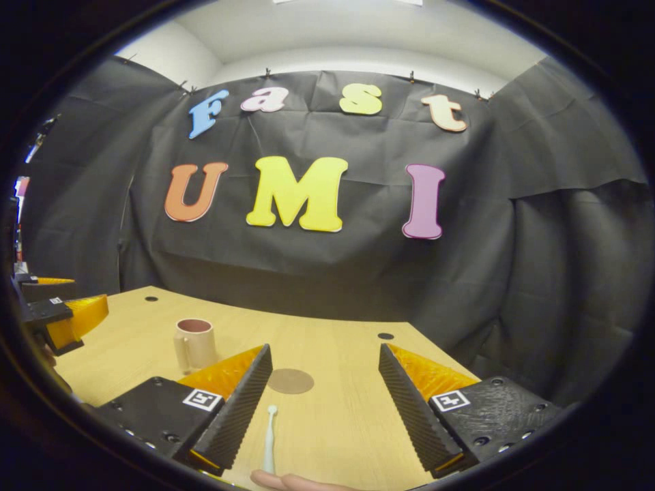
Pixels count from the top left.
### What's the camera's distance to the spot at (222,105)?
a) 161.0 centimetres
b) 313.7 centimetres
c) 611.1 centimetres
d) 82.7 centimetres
d)

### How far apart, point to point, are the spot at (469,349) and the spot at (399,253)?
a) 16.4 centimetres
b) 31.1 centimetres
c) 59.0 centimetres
c)

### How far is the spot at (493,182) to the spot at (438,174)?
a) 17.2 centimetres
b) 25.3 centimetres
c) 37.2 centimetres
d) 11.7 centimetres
b)

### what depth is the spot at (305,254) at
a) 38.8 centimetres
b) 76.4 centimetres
b)

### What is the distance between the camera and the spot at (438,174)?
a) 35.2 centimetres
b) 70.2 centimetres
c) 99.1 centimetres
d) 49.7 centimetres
b)

